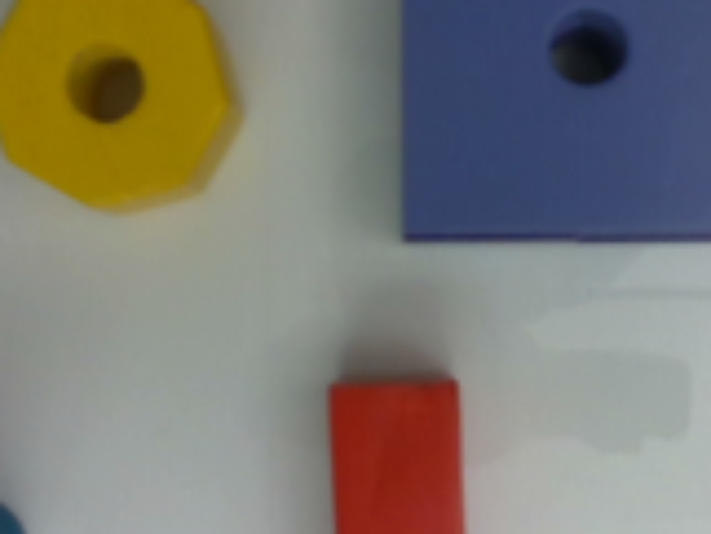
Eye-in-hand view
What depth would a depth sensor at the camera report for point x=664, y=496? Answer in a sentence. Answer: It's 31.9cm away.
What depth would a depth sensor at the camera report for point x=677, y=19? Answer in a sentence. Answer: It's 29.1cm away.
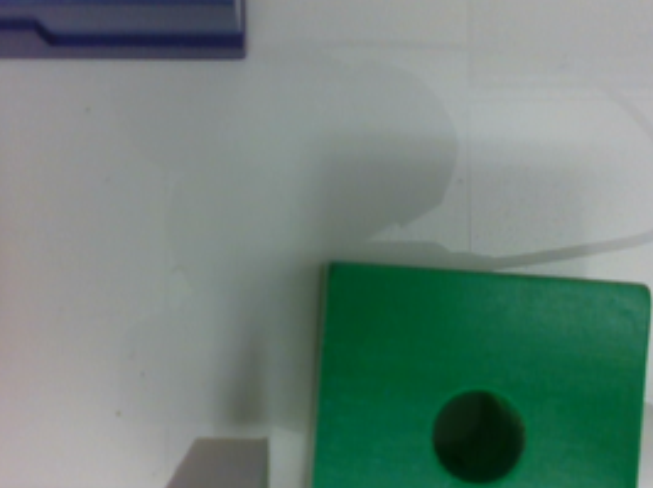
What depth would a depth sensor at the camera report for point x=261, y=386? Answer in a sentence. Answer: It's 16.7cm away.
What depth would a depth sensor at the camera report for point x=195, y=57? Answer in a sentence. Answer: It's 16.6cm away.
